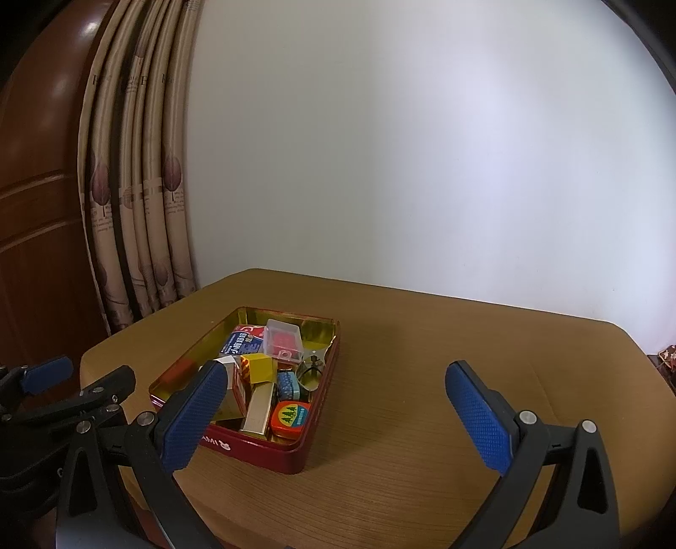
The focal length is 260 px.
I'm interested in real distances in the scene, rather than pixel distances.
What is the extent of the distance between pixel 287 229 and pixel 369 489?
668mm

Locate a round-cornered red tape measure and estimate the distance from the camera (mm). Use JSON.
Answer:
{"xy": [290, 417], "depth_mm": 252}

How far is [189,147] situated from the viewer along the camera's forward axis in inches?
30.47

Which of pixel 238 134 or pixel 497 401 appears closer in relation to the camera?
pixel 497 401

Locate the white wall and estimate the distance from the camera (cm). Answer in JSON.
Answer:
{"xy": [423, 148], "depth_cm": 52.4}

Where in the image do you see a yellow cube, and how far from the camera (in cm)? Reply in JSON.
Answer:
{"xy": [259, 368], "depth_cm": 29.2}

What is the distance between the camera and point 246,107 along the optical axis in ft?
2.112

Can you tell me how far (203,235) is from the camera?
870 mm

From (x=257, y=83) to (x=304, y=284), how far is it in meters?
0.649

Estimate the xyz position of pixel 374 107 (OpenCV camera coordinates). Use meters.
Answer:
(0.098, -0.439, 0.527)

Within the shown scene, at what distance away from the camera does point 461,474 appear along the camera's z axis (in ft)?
0.597

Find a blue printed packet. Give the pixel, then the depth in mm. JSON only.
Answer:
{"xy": [243, 342], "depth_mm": 350}

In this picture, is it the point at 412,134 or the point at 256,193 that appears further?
the point at 256,193

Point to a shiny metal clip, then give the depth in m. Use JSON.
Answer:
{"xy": [312, 372], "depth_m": 0.324}

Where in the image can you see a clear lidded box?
(284, 341)

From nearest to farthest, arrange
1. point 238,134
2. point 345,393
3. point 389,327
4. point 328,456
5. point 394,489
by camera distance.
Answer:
point 394,489
point 328,456
point 345,393
point 389,327
point 238,134

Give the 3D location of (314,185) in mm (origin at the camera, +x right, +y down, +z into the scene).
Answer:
(-52, -265, 656)

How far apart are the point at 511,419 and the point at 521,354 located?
0.411 metres

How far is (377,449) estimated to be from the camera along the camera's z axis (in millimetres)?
226

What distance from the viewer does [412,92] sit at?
0.479m

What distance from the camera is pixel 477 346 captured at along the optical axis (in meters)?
0.395

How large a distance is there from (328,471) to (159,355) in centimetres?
33.2

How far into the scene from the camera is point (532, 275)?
20.03 inches
